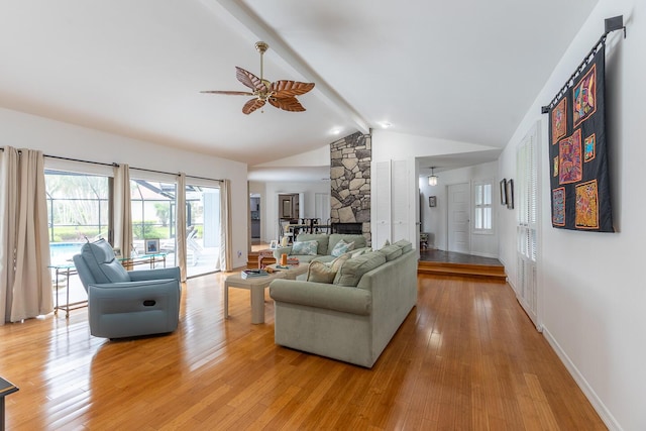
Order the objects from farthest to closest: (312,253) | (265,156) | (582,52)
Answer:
(265,156) → (312,253) → (582,52)

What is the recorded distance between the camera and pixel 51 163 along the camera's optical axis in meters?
4.03

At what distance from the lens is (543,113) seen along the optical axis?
2977 millimetres

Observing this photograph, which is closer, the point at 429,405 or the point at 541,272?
the point at 429,405

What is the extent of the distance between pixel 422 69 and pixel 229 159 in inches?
195

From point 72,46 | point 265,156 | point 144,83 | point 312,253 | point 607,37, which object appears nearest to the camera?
point 607,37

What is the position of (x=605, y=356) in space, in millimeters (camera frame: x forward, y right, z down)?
(1890, 1741, 872)

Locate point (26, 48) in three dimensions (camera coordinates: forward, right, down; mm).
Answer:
(2744, -2655, -1493)

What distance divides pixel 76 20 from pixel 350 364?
3.67 metres

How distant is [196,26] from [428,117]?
3705mm

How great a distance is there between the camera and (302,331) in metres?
2.81

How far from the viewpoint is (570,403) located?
2061 mm

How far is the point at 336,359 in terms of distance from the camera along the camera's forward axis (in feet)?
8.73

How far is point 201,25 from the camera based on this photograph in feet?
9.33

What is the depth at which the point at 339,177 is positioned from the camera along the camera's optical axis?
7.58 m

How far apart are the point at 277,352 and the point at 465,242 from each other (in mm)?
6799

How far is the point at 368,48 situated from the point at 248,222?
18.7 ft

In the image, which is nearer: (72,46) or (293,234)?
(72,46)

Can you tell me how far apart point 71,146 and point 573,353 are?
20.0 feet

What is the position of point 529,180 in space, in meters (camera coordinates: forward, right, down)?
(3.60, 2.43, -0.42)

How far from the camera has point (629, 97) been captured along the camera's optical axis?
64.0 inches

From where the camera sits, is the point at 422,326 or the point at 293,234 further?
the point at 293,234

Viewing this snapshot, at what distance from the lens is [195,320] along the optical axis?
3.73m
